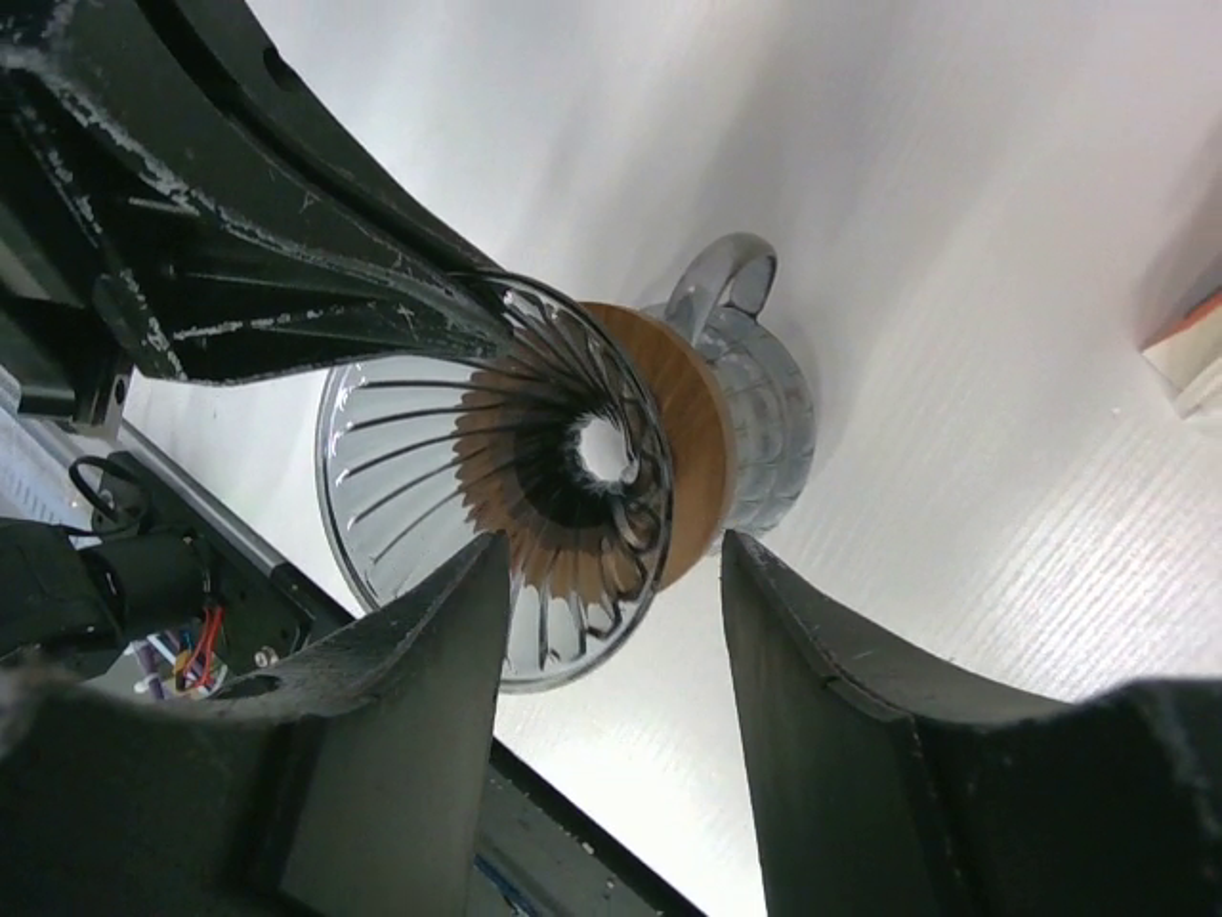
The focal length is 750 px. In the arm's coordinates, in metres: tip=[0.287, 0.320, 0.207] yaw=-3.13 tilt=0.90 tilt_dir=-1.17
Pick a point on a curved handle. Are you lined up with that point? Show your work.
Curved handle: pixel (707, 277)
Spot straight below the gripper: (738, 500)
Error right in the image: about -0.019 m
Error up in the image: about 0.071 m
Image right, in the arm's axes = (cos(yaw), sin(yaw)) = (cos(-3.13), sin(-3.13)) = (-1.000, -0.012)
Image up, in the arm's axes = (-sin(yaw), cos(yaw)) = (0.012, -1.000)
Move = error right * image right + error up * image up = -0.019 * (-1.000, -0.012) + 0.071 * (0.012, -1.000) = (0.020, -0.071) m
Target = tip + move = (0.287, 0.320) + (0.020, -0.071) = (0.307, 0.249) m
Distance to move = sqrt(0.020^2 + (-0.071)^2) = 0.074 m
Lined up (within 0.02 m)? 0.074 >= 0.02, so no
